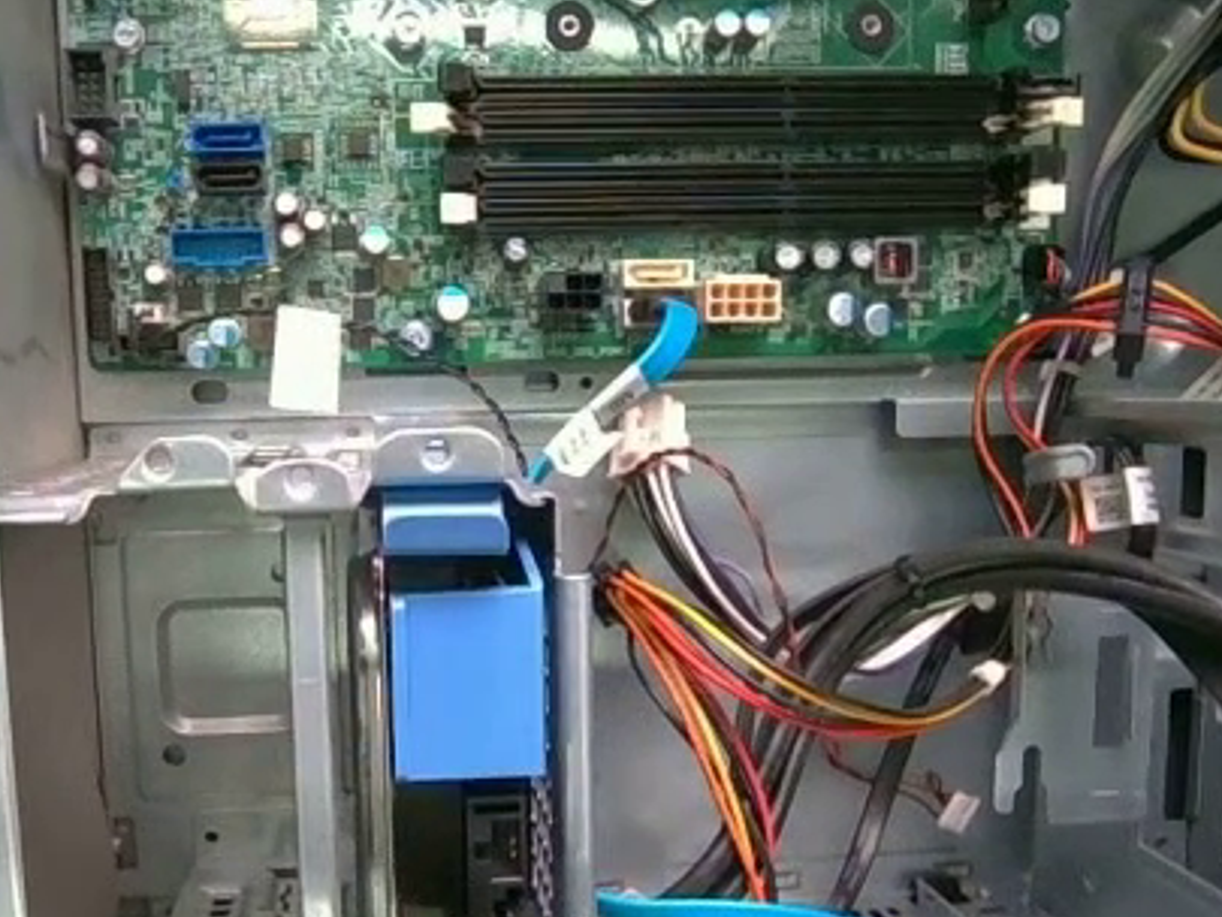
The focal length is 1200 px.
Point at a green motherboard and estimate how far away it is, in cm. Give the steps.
Position in the image: (481, 79)
Edges: (67, 85), (1063, 85)
Size in pixels = 1063 - 67 = 996 px
Real size ≈ 23.8 cm
Depth = focal length * real size / size in pixels = 1200 * 23.8 / 996 = 28.7 cm
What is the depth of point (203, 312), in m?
0.29
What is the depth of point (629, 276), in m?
0.29
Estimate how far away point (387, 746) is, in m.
0.17
